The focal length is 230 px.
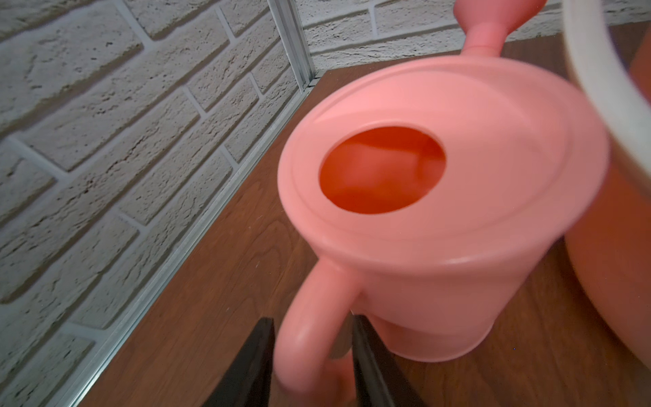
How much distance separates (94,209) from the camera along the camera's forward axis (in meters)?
0.251

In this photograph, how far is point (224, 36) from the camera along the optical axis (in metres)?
0.343

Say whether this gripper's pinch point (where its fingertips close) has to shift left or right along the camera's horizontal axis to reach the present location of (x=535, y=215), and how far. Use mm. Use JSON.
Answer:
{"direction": "right", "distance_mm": 46}

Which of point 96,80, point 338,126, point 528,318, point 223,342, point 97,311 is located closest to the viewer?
point 338,126

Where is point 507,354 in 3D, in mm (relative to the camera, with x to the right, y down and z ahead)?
(103, 77, 122)

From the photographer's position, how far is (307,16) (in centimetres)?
38.3

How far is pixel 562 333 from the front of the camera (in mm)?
119

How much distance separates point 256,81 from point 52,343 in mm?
415

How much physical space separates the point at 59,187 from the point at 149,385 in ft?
0.649

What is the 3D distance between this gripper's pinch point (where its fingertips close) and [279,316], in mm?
96

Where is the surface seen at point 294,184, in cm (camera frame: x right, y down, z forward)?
(-0.7, -0.5, 7.7)

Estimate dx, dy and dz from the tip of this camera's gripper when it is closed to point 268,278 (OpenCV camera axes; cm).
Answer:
(-4.4, 1.5, 11.1)

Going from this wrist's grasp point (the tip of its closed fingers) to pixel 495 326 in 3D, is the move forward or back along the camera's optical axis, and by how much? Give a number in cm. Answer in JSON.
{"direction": "forward", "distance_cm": 3.5}

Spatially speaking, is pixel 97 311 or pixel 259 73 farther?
pixel 259 73

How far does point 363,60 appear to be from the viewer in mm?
385

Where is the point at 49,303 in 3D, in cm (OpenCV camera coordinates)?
(-27.6, 9.9, 23.6)

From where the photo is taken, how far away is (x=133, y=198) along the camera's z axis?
0.916 ft

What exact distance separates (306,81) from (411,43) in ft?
0.607

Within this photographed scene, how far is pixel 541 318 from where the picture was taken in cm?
12.5

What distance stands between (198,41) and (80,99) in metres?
0.156

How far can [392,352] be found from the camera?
5.33 inches

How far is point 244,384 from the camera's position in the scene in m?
0.062

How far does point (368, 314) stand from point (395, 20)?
37.5cm

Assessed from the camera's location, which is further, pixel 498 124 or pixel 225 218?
pixel 225 218

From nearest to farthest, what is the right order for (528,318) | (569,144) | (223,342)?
1. (569,144)
2. (528,318)
3. (223,342)

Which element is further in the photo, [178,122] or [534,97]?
[178,122]

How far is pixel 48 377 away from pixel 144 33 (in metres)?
0.369
